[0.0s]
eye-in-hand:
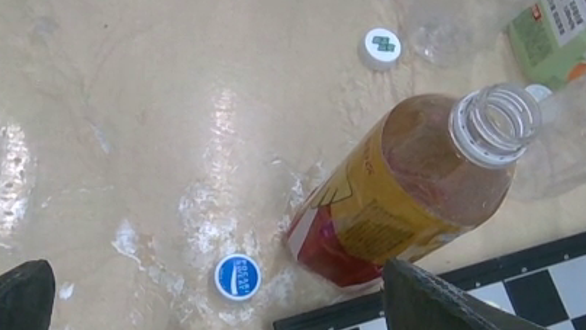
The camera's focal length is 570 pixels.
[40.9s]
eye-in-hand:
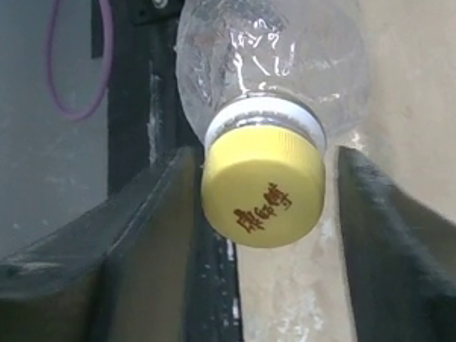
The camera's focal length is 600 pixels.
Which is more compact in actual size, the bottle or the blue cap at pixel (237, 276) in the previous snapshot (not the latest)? The blue cap
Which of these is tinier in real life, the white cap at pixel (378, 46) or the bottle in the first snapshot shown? The white cap
